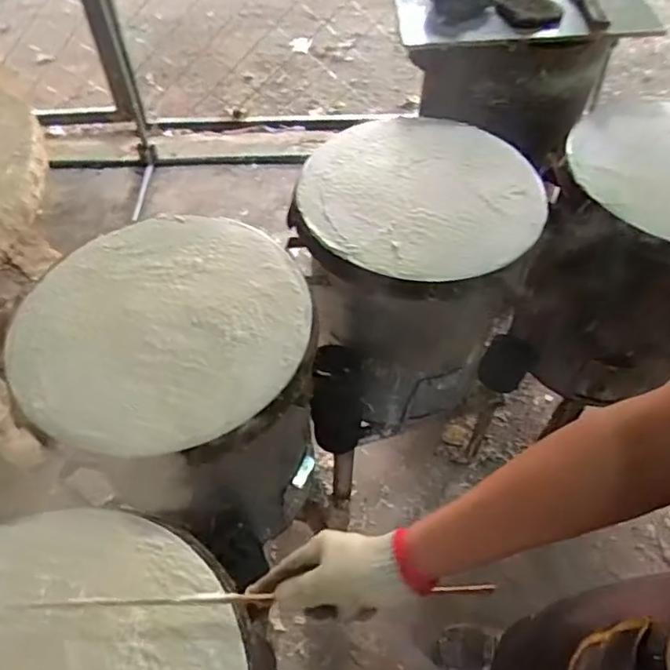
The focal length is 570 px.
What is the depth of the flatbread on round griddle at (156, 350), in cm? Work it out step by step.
Edge pixels: (5, 337), (310, 335)
Actual size: about 40.9 cm
Size in the image = sqrt((310 - 5)^2 + (337 - 335)^2) = 305 px
Depth = focal length * actual size / size in the image = 570 * 40.9 / 305 = 76.4 cm
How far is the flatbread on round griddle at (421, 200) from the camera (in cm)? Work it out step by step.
Edge pixels: (296, 200), (548, 200)
Actual size: about 41.3 cm
Size in the image = 548 - 296 = 252 px
Depth = focal length * actual size / size in the image = 570 * 41.3 / 252 = 93.4 cm
